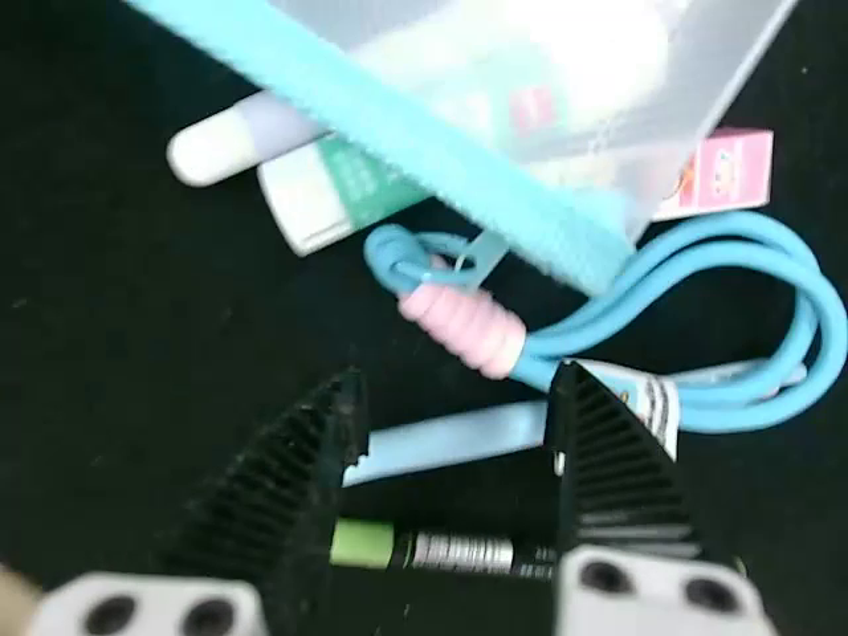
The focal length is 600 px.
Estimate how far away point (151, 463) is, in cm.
15.6
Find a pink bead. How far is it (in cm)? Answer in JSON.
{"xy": [464, 330], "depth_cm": 13.9}
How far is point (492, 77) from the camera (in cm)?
12.8
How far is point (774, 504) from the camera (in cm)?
19.2
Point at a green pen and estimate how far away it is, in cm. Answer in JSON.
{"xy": [424, 546], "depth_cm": 16.6}
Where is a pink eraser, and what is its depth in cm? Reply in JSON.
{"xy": [722, 174], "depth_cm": 13.3}
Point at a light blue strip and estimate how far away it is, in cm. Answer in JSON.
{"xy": [444, 441], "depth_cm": 16.2}
